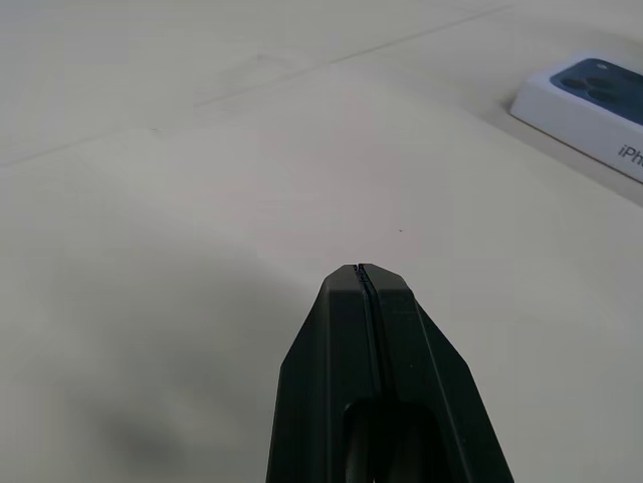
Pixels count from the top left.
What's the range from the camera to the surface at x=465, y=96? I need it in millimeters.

274 mm

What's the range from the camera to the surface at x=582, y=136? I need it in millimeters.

248 mm

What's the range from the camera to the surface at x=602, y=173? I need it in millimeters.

233 mm

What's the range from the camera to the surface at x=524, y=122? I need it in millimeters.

262 mm

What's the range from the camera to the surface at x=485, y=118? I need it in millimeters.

259 mm

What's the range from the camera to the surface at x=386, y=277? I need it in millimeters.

82 mm

